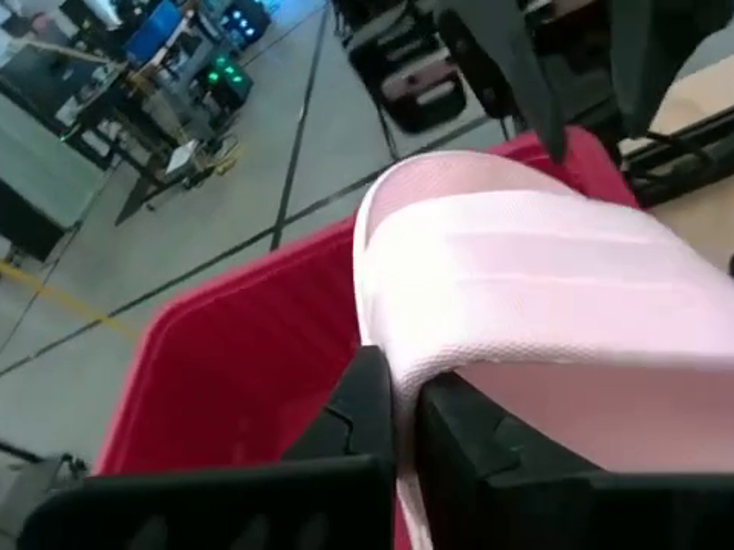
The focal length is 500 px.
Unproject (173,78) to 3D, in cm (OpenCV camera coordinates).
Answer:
(-175.8, -178.5, 445.4)

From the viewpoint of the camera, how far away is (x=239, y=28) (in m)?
5.042

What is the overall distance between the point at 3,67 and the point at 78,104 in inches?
27.45

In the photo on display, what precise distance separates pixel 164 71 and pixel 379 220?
16.290ft

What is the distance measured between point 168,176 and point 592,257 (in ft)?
15.179

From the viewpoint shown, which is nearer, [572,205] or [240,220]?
[572,205]

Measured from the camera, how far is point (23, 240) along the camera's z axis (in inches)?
197.63

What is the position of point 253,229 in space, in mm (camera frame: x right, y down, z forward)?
(-701, -277, 3034)

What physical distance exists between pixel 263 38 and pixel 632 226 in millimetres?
5803

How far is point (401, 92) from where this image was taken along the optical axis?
9.32 inches

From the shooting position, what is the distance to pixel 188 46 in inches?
178.18

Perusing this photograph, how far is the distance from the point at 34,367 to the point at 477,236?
444.4 cm

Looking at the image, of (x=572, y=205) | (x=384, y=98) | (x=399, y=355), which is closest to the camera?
(x=399, y=355)

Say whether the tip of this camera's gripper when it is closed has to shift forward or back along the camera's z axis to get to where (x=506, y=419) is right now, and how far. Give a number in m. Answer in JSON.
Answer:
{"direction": "back", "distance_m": 0.037}

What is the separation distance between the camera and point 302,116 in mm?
3693

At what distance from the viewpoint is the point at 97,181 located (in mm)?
5226

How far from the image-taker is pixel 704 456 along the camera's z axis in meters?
0.126

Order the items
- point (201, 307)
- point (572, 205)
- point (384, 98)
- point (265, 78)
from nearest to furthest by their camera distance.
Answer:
point (572, 205), point (384, 98), point (201, 307), point (265, 78)

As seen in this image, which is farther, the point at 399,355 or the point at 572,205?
the point at 572,205

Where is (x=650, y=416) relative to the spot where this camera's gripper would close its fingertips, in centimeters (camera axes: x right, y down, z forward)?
(6.5, 1.6, 1.8)

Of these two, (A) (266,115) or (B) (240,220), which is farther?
(A) (266,115)

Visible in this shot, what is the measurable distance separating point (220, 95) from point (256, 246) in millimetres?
2483

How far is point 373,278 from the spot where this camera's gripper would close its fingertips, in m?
0.027

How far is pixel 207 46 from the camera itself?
460.3cm

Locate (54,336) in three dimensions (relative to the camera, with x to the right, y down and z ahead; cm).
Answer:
(-245.7, 48.6, 380.7)

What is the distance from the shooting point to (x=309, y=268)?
0.457 meters

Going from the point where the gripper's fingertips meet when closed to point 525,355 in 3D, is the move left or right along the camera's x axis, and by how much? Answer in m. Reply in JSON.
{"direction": "right", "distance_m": 0.022}
